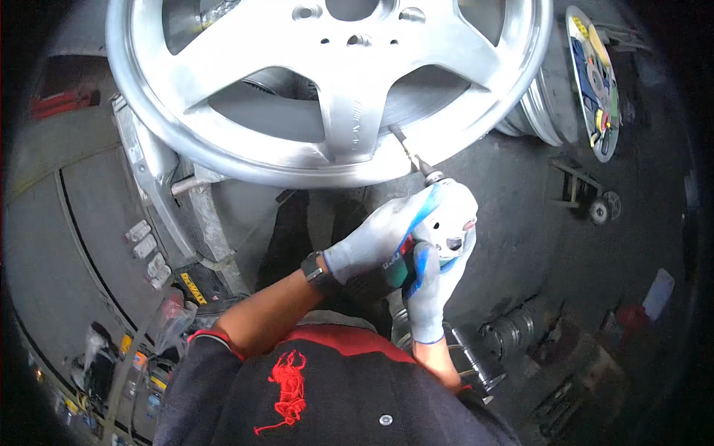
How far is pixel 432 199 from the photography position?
231 millimetres

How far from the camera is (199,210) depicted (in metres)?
1.05

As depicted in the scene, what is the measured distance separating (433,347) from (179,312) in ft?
3.88

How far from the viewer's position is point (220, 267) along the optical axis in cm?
47.9

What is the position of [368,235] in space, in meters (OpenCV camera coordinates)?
(0.020, 0.009, 0.262)

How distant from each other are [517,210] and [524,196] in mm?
119

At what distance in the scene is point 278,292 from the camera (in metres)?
0.27

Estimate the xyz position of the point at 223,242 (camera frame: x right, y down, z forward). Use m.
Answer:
(-0.732, 0.085, 1.154)

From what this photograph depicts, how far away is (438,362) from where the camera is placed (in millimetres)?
300

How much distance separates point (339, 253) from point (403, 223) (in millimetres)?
83

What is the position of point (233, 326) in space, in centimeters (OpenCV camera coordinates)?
(-15.7, 13.1, 25.3)

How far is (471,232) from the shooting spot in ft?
0.87

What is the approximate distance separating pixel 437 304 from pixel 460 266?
5.8 centimetres

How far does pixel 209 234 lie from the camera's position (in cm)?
112.1

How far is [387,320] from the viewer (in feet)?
1.68

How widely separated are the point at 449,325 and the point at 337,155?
158.9 cm

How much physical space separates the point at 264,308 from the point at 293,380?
109mm

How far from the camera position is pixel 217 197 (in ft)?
3.48
